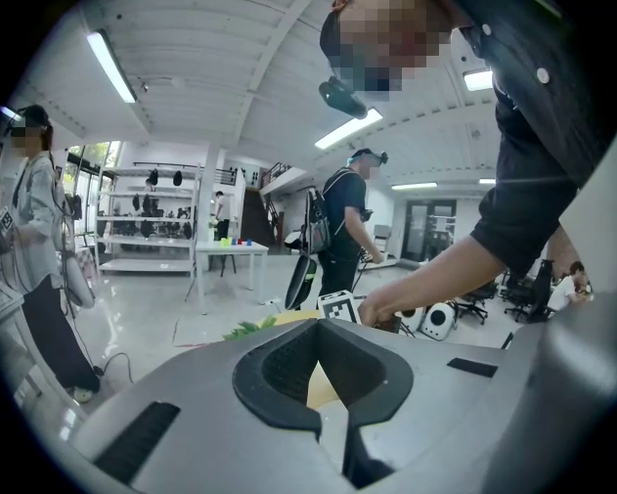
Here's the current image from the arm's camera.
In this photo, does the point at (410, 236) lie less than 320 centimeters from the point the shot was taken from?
no

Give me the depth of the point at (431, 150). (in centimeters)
198.9 centimeters

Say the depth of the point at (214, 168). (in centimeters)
251.4 centimeters

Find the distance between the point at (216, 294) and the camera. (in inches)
72.8 inches

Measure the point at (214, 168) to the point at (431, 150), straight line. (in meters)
4.277 meters

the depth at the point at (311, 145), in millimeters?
2787 millimeters

